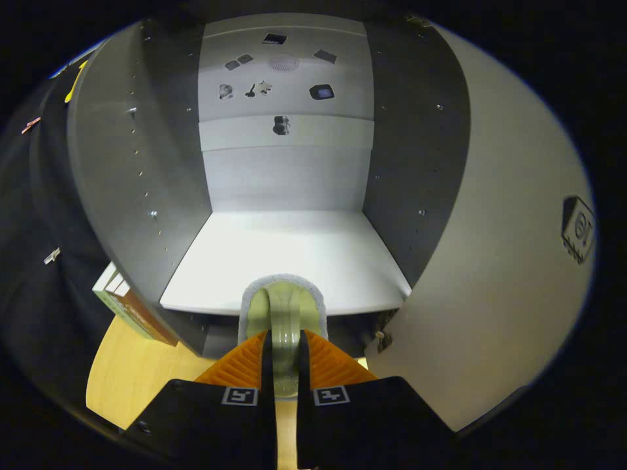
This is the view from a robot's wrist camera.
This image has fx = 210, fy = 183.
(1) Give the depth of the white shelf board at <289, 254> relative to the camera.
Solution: Approximately 0.318 metres.
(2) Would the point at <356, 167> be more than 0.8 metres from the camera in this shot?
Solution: No.
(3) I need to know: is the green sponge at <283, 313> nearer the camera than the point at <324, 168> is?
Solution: Yes.
